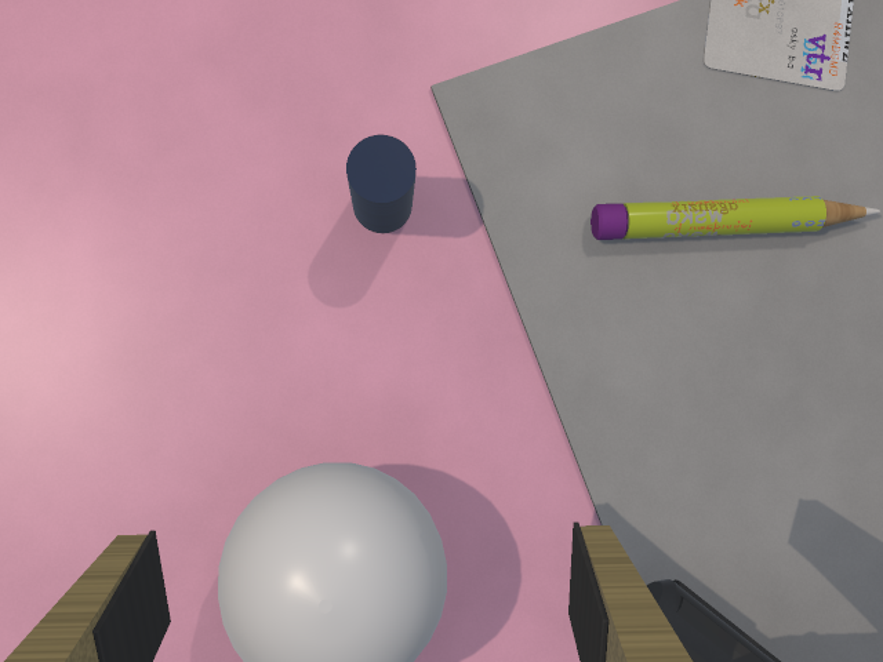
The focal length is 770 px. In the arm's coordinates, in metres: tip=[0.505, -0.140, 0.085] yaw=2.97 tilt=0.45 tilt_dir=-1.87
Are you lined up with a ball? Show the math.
Ball: at (333, 570)
Spot straight below the gripper: (378, 484)
Error right in the image: about -0.012 m
Error up in the image: about -0.019 m
Image right, in the arm's axes = (cos(yaw), sin(yaw)) = (cos(2.97), sin(2.97)) = (-0.985, 0.171)
Image up, in the arm's axes = (-sin(yaw), cos(yaw)) = (-0.171, -0.985)
Move = error right * image right + error up * image up = -0.012 * (-0.985, 0.171) + (-0.019) * (-0.171, -0.985) = (0.015, 0.017) m
Goal = tip + move = (0.505, -0.140) + (0.015, 0.017) = (0.520, -0.123) m
Distance to move = sqrt(0.015^2 + 0.017^2) = 0.023 m
Lined up (within 0.02 m)? 0.023 >= 0.02, so no
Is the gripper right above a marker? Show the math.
Marker: at (720, 217)
Spot straight below the gripper: (378, 484)
Error right in the image: about 0.118 m
Error up in the image: about 0.085 m
Image right, in the arm's axes = (cos(yaw), sin(yaw)) = (cos(2.97), sin(2.97)) = (-0.985, 0.171)
Image up, in the arm's axes = (-sin(yaw), cos(yaw)) = (-0.171, -0.985)
Move = error right * image right + error up * image up = 0.118 * (-0.985, 0.171) + 0.085 * (-0.171, -0.985) = (-0.131, -0.064) m
Goal = tip + move = (0.505, -0.140) + (-0.131, -0.064) = (0.374, -0.204) m
Distance to move = sqrt((-0.131)^2 + (-0.064)^2) = 0.146 m
Lined up (within 0.02 m)? 0.146 >= 0.02, so no
